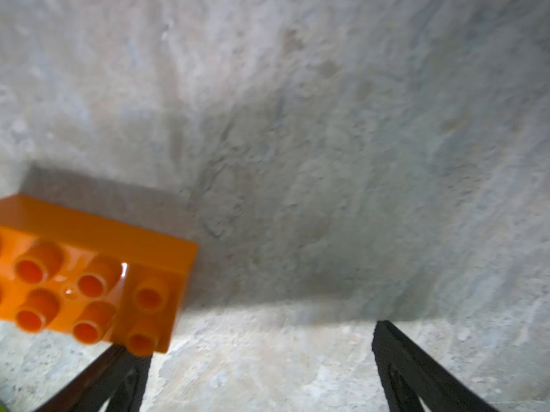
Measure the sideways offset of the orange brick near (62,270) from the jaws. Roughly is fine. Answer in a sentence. To line the gripper up with the orange brick near (62,270), it needs to move 6 centimetres to the left.
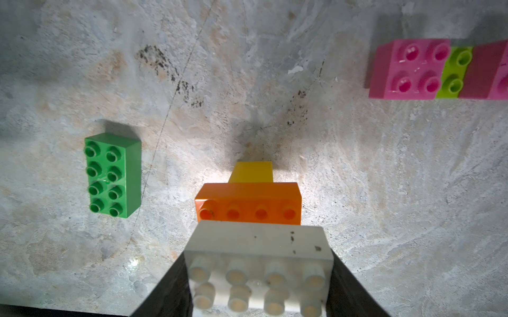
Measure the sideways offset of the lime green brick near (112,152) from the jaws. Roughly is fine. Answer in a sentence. To line the gripper up with the lime green brick near (112,152), it needs to move 11 centimetres to the left.
